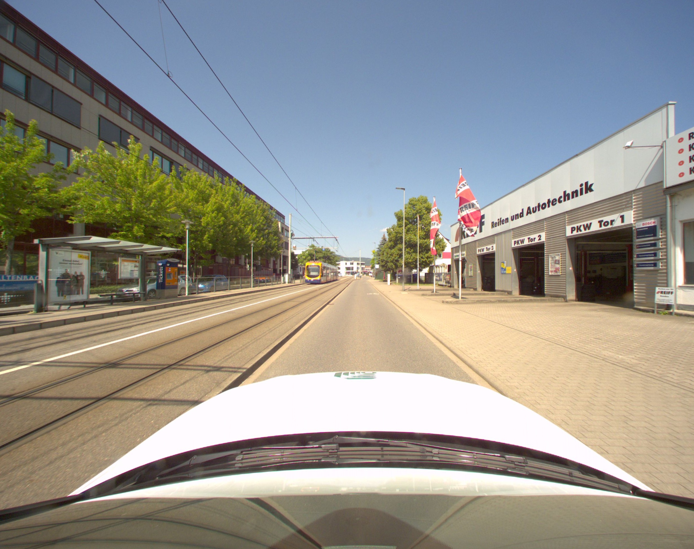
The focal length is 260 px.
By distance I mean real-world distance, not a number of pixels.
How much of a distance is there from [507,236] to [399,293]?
8.18 m

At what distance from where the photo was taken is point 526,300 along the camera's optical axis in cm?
1268

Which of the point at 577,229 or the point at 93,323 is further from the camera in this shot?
the point at 577,229

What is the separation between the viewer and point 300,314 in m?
9.04

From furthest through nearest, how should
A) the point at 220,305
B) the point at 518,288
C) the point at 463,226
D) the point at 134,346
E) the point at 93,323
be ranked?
the point at 518,288, the point at 463,226, the point at 220,305, the point at 93,323, the point at 134,346

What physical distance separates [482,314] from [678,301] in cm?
582

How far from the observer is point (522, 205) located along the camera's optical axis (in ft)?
52.1

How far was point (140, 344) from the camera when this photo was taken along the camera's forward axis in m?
5.06

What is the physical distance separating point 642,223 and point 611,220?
131cm

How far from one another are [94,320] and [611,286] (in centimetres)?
2897

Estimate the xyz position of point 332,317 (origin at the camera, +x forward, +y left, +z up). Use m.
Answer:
(9.17, 0.69, -1.56)

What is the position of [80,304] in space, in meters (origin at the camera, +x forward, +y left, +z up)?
(9.68, 10.11, -1.15)

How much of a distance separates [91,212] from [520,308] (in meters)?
25.4

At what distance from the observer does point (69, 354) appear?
4366 millimetres

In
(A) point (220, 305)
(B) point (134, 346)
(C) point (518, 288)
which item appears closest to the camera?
(B) point (134, 346)

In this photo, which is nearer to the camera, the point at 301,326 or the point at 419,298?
the point at 301,326

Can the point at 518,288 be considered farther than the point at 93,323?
Yes

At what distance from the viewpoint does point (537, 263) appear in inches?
862

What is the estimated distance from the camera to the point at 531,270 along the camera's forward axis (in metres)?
27.8

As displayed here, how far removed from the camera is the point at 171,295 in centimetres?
1330

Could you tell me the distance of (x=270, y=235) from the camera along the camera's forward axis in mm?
35804

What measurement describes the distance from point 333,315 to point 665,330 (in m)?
8.75

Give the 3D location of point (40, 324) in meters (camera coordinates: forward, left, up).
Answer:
(6.43, 7.71, -1.26)
